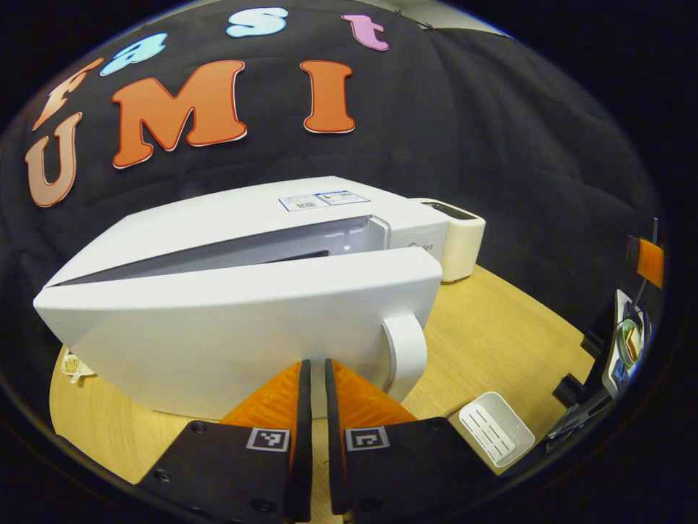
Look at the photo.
**From where the camera sits, does the microwave at (254, 306) lie nearer than the surface at (290, 164)? True or false?**
true

**Is it the surface at (135, 354) or the surface at (419, 190) that's closer to the camera?**
Between the surface at (135, 354) and the surface at (419, 190), the one that comes first in depth is the surface at (135, 354).

**camera to the surface at (151, 340) distance pls**
Along the camera's viewing axis, the surface at (151, 340) is 8.8 centimetres out.

**Is the surface at (163, 298) less than 4.5 centimetres out from the lens? True or false?**
false

**Estimate the distance that separates the surface at (321, 362) and the microwave at (254, 306).**
Between the surface at (321, 362) and the microwave at (254, 306), the distance is 6.3 centimetres.

**Would you say the surface at (316, 175) is behind the surface at (321, 362), depth-wise, from the camera's view? True or false?**
true

**Tell me how far it is between the surface at (290, 164) and the surface at (163, 298).**
The Euclidean distance from the surface at (290, 164) to the surface at (163, 298) measures 59.2 centimetres.

**how far is it the surface at (135, 354) to the surface at (316, 175)**
Taking depth into account, the surface at (135, 354) and the surface at (316, 175) are 64.6 centimetres apart.

